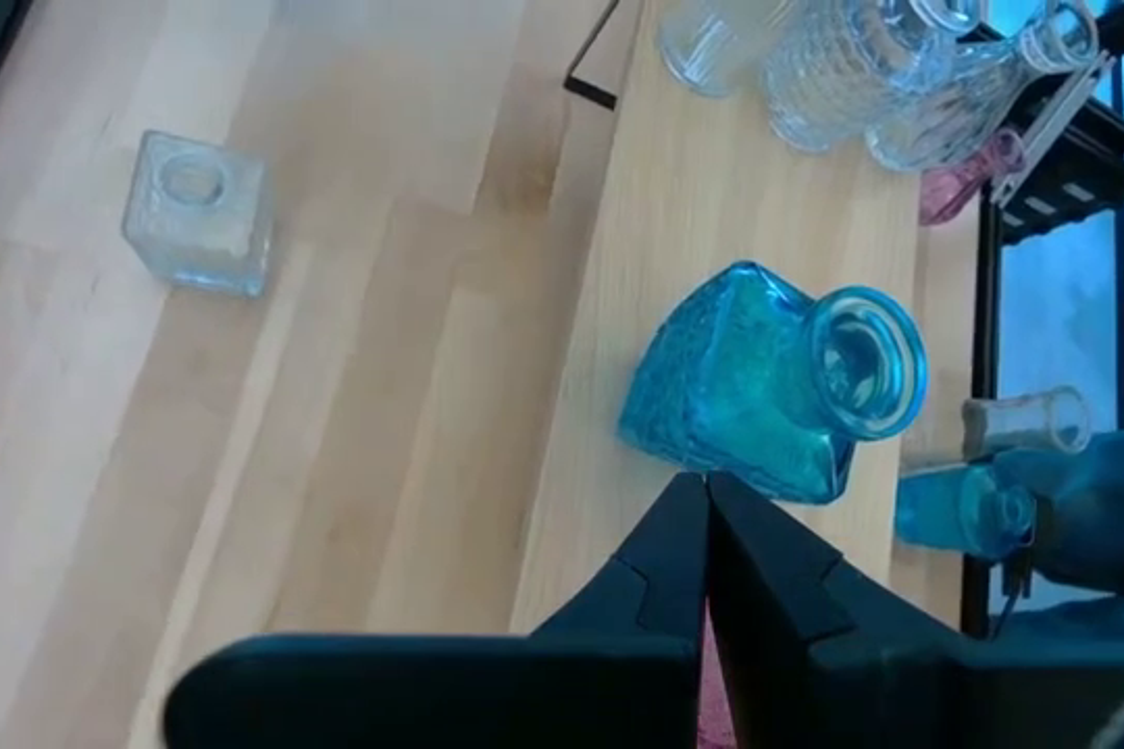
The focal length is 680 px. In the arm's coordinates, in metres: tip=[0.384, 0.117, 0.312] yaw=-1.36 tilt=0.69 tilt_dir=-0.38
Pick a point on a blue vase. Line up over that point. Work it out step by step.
Blue vase: pixel (781, 375)
Going straight down, the gripper lands at: (427, 519)
Offset right in the picture ≈ 0.066 m
Offset up in the picture ≈ 0.040 m
Picture right, in the arm's axes = (cos(yaw), sin(yaw)) = (cos(-1.36), sin(-1.36)) = (0.209, -0.978)
Picture up, in the arm's axes = (-sin(yaw), cos(yaw)) = (0.978, 0.209)
Move = offset right * picture right + offset up * picture up = 0.066 * (0.209, -0.978) + 0.040 * (0.978, 0.209) = (0.053, -0.056) m
Target = tip + move = (0.384, 0.117) + (0.053, -0.056) = (0.437, 0.061) m
Length of the move = sqrt(0.053^2 + (-0.056)^2) = 0.077 m
Lined up to begin with (within 0.02 m)? 0.077 >= 0.02, so no
